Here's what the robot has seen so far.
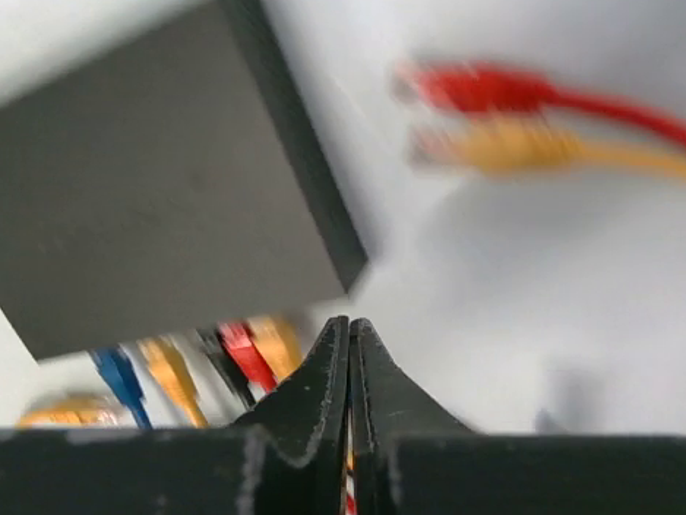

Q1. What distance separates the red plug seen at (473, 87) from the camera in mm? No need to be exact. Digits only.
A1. 152

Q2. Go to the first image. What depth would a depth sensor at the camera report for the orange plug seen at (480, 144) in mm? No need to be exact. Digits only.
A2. 138

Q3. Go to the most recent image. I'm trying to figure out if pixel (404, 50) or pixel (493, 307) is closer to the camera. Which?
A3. pixel (404, 50)

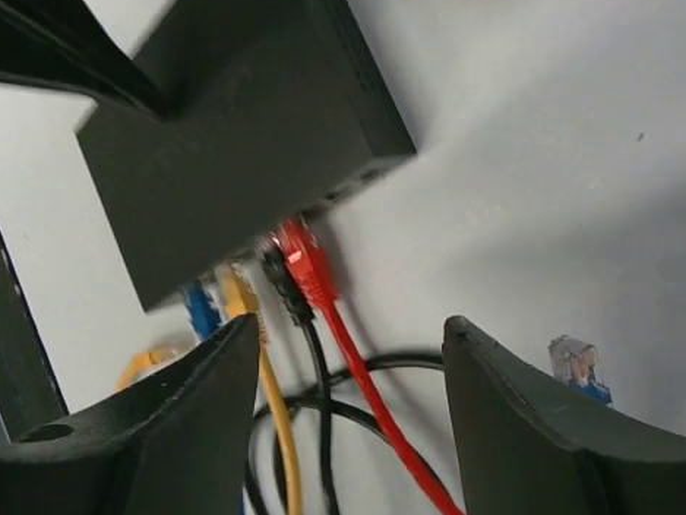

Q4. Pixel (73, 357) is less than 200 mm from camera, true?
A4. no

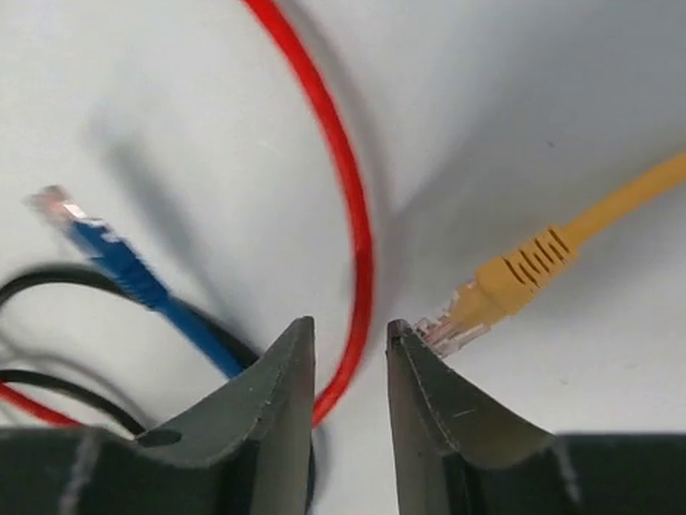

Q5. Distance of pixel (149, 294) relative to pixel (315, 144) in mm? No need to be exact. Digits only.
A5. 66

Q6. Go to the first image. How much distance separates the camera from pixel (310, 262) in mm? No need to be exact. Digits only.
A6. 178

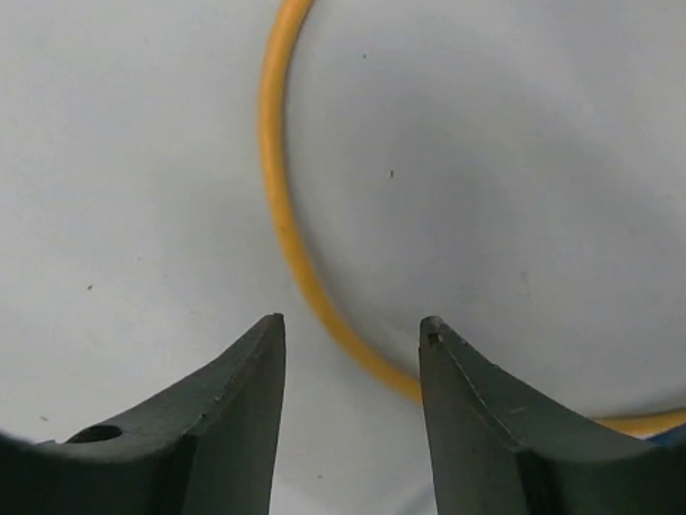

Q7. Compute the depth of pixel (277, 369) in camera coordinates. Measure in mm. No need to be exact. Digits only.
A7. 134

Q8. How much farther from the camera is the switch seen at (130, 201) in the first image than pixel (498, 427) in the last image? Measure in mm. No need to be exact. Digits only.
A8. 115

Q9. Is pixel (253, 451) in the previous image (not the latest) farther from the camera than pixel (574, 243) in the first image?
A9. no

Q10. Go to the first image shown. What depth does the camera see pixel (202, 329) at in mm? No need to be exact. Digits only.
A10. 211

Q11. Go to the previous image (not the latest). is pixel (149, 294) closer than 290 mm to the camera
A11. yes

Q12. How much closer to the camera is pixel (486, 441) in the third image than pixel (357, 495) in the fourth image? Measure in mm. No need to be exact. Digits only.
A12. 118

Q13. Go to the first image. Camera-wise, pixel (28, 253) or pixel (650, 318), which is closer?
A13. pixel (650, 318)

